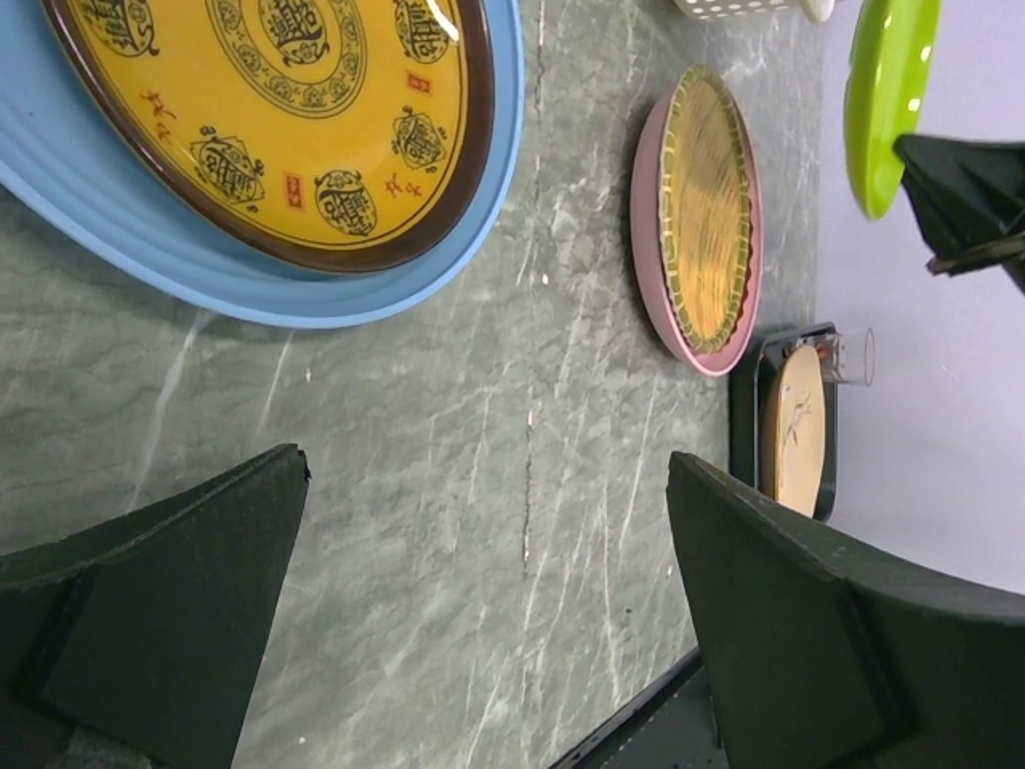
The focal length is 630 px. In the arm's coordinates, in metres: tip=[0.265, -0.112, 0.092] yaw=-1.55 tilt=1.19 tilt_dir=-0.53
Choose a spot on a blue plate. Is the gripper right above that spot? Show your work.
Blue plate: pixel (66, 161)
Going straight down, the gripper lands at: (286, 446)
Error right in the image ≈ -0.070 m
Error up in the image ≈ 0.064 m
Image right, in the arm's axes = (cos(yaw), sin(yaw)) = (cos(-1.55), sin(-1.55)) = (0.021, -1.000)
Image up, in the arm's axes = (-sin(yaw), cos(yaw)) = (1.000, 0.021)
Move = error right × image right + error up × image up = -0.070 × (0.021, -1.000) + 0.064 × (1.000, 0.021) = (0.063, 0.071) m
New position = tip + move = (0.265, -0.112) + (0.063, 0.071) = (0.328, -0.041) m
Distance to move = √(0.063² + 0.071²) = 0.095 m
Lined up (within 0.02 m)? 0.095 ≥ 0.02, so no
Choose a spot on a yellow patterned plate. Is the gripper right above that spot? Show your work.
Yellow patterned plate: pixel (322, 127)
Going straight down, the gripper lands at: (286, 446)
Error right in the image ≈ 0.001 m
Error up in the image ≈ 0.100 m
Image right, in the arm's axes = (cos(yaw), sin(yaw)) = (cos(-1.55), sin(-1.55)) = (0.021, -1.000)
Image up, in the arm's axes = (-sin(yaw), cos(yaw)) = (1.000, 0.021)
Move = error right × image right + error up × image up = 0.001 × (0.021, -1.000) + 0.100 × (1.000, 0.021) = (0.100, 0.001) m
New position = tip + move = (0.265, -0.112) + (0.100, 0.001) = (0.365, -0.111) m
Distance to move = √(0.100² + 0.001²) = 0.100 m
Lined up (within 0.02 m)? 0.100 ≥ 0.02, so no
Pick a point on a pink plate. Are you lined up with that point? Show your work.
Pink plate: pixel (713, 364)
Going straight down, the gripper lands at: (286, 446)
Error right in the image ≈ 0.305 m
Error up in the image ≈ 0.045 m
Image right, in the arm's axes = (cos(yaw), sin(yaw)) = (cos(-1.55), sin(-1.55)) = (0.021, -1.000)
Image up, in the arm's axes = (-sin(yaw), cos(yaw)) = (1.000, 0.021)
Move = error right × image right + error up × image up = 0.305 × (0.021, -1.000) + 0.045 × (1.000, 0.021) = (0.051, -0.304) m
New position = tip + move = (0.265, -0.112) + (0.051, -0.304) = (0.316, -0.416) m
Distance to move = √(0.051² + (-0.304)²) = 0.308 m
Lined up (within 0.02 m)? 0.308 ≥ 0.02, so no
